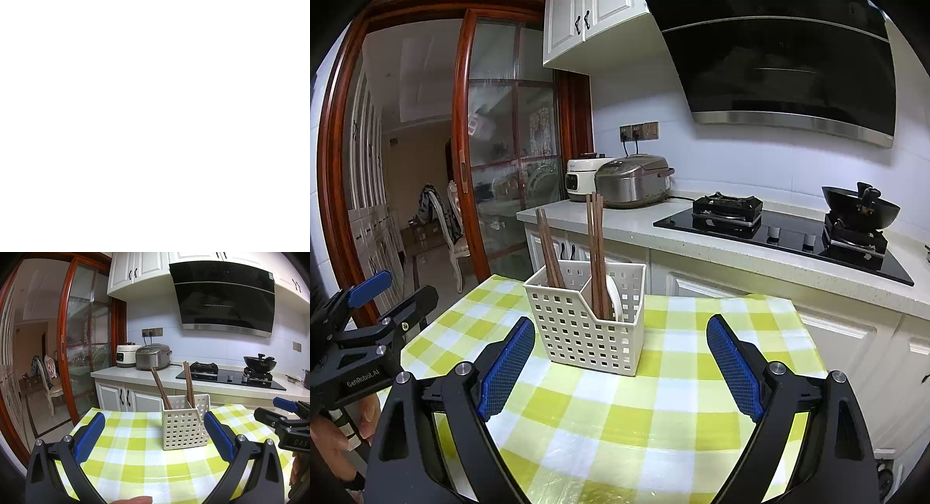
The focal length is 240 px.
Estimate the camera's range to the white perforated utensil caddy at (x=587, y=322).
around 292 millimetres
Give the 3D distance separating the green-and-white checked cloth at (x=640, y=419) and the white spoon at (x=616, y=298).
around 169 millimetres
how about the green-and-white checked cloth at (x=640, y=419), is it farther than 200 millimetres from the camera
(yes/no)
yes
